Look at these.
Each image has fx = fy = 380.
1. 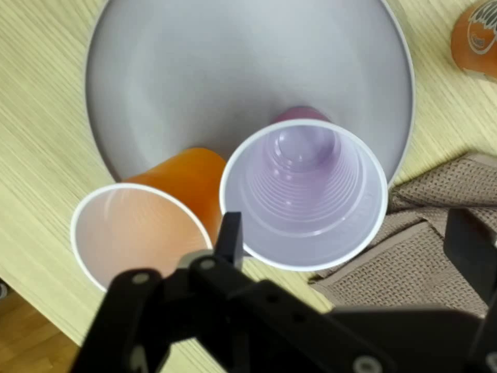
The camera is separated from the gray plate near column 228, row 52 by 29.6cm.
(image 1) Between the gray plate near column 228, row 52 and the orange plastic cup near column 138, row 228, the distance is 15.2cm.
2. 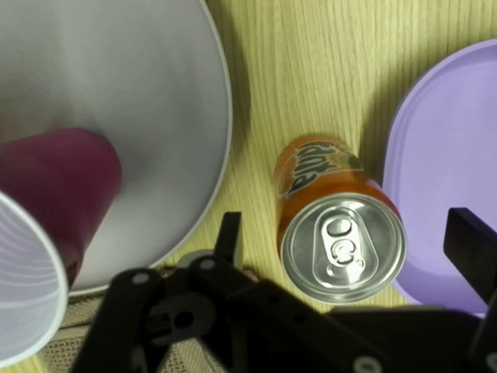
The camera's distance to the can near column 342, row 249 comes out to 15.8cm.
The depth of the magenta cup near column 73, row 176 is 18.2cm.
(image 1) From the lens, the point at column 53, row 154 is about 36.1cm away.
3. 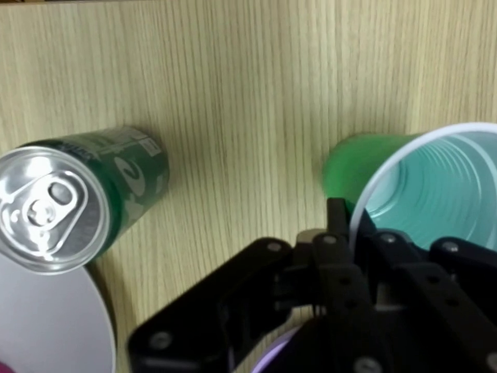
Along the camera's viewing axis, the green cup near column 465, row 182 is 18.3cm out.
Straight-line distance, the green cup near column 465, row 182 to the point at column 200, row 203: 16.5cm.
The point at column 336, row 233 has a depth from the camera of 13.1cm.
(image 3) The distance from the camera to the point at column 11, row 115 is 25.7cm.
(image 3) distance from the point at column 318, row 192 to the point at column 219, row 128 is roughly 8.0cm
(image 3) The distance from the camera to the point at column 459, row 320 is 7.9cm.
